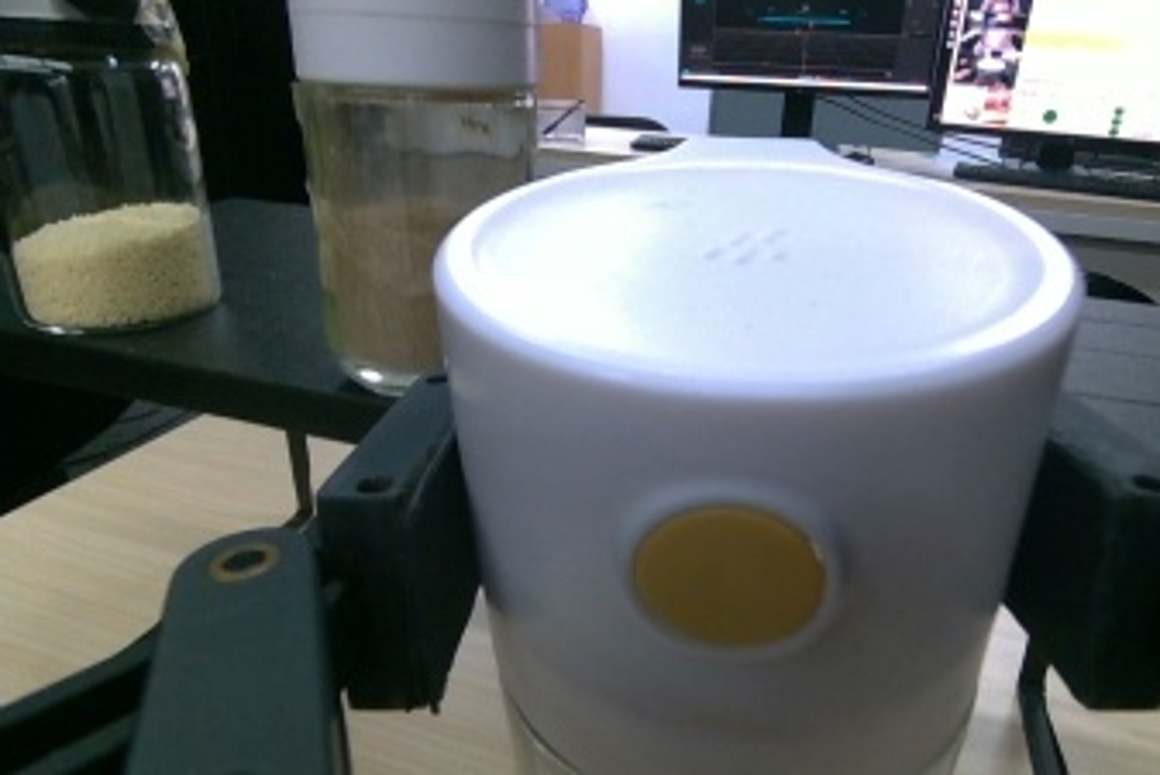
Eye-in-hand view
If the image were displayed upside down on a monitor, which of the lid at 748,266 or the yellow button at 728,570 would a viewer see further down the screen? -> the lid
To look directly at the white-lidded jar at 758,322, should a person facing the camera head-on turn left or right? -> left
